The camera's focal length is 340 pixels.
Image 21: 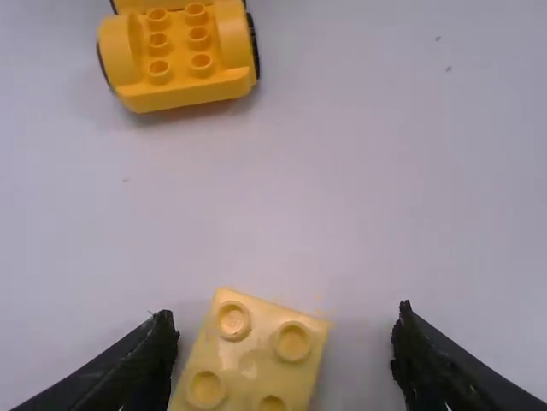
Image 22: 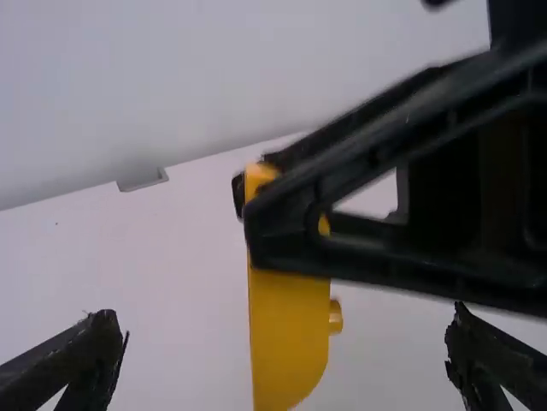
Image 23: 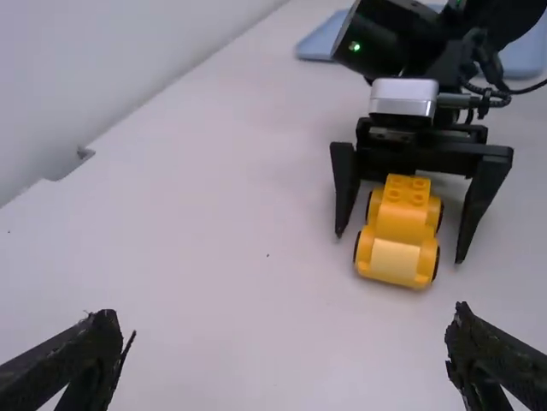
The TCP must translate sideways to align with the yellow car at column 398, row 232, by 3.3 inches to the right.
